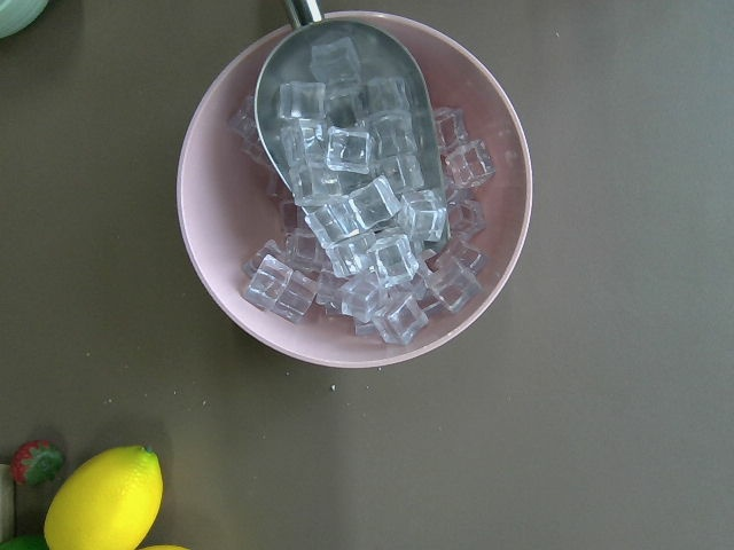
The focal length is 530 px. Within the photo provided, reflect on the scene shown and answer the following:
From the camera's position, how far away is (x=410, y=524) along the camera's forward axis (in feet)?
1.285

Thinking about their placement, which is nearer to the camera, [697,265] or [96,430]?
[697,265]

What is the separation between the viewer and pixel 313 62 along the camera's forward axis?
299 mm

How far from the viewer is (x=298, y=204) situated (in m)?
0.309

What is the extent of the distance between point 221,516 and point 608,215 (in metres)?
0.362

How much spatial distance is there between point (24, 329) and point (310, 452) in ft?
0.786

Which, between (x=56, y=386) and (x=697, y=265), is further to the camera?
(x=56, y=386)

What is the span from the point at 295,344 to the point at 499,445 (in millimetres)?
180

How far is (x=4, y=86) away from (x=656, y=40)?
0.491 meters

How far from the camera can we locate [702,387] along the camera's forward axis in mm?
380

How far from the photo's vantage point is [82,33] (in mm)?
405

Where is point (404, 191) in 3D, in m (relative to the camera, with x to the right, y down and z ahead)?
(0.021, -0.047, 0.305)

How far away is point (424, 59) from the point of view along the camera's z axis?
12.32 inches

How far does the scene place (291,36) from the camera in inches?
10.95

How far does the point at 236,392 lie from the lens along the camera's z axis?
1.308 feet

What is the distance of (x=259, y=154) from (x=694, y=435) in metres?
0.365

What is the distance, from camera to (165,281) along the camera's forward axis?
1.318 feet

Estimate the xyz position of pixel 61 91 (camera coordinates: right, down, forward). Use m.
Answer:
(-0.236, -0.140, 0.406)

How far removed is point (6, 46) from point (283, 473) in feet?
1.288

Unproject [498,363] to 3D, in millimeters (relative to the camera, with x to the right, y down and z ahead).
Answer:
(95, 66, 388)

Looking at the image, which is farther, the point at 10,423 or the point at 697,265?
the point at 10,423
